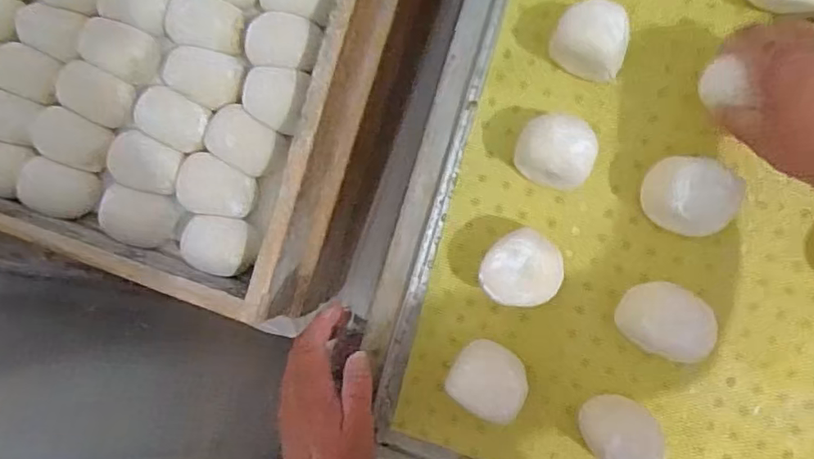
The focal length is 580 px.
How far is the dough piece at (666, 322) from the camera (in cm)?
43.2
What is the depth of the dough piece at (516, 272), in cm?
44.8
